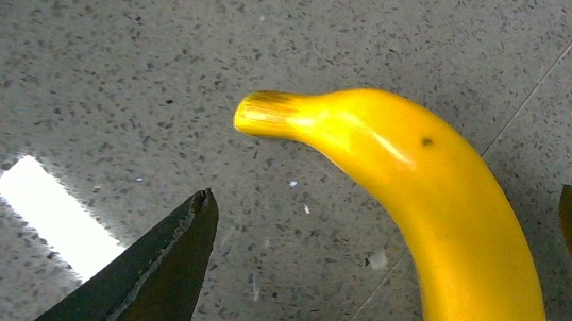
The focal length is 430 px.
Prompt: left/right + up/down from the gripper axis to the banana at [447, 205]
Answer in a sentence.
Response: The gripper should go 0.025 m right and 0.025 m down.

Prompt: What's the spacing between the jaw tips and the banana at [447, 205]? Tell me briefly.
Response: 0.043 m from the fingertips.

